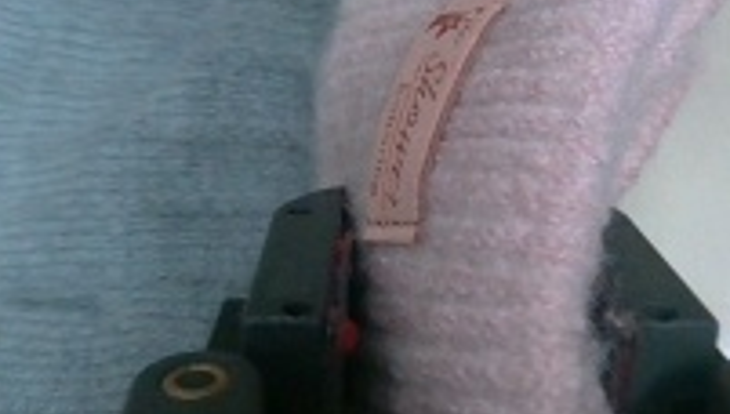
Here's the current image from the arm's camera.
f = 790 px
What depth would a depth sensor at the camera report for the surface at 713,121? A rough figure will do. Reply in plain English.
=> Roughly 14cm.
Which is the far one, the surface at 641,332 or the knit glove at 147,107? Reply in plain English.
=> Probably the knit glove at 147,107.
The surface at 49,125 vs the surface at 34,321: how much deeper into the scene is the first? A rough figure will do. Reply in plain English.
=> Approximately 2cm.
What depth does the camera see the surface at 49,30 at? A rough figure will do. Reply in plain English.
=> The camera is 15cm from the surface at 49,30.
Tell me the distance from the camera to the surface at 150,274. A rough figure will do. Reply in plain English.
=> Approximately 13cm.
